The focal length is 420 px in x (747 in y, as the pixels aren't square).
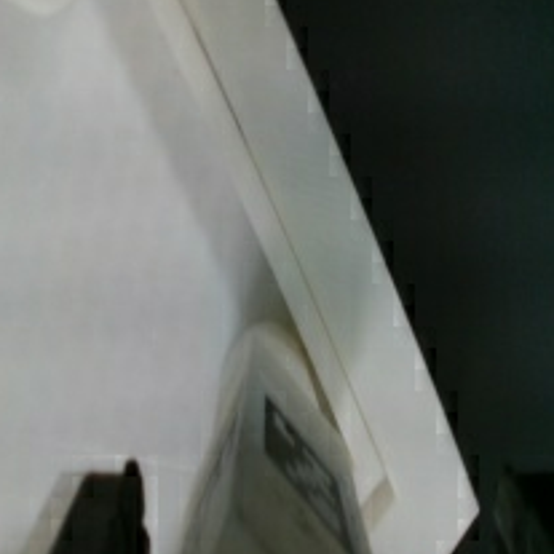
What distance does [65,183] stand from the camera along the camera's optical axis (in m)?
0.140

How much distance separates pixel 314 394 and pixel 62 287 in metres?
0.085

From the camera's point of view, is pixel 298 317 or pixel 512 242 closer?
pixel 298 317

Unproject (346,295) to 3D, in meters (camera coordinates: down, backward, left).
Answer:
(0.003, -0.120, -0.020)

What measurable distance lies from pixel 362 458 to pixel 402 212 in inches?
2.09

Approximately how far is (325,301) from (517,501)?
57mm

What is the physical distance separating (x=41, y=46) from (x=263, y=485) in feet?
0.377

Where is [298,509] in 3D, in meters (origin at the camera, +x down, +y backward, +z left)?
(0.023, -0.073, -0.004)

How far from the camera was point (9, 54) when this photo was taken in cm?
13.6

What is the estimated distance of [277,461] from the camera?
79 millimetres

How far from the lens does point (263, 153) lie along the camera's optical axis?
116 mm

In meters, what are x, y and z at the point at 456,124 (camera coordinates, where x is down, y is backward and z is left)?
(-0.030, -0.147, -0.063)

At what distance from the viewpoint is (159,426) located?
147 millimetres

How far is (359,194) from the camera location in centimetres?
14.6

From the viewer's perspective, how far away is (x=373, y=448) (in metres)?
0.123

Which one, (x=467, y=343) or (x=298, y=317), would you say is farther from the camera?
(x=467, y=343)

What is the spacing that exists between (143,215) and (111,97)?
0.023m

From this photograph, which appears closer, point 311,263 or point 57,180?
point 311,263

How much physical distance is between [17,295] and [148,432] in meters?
0.049

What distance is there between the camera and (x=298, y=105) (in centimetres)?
11.5

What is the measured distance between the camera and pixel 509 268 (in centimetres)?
15.2
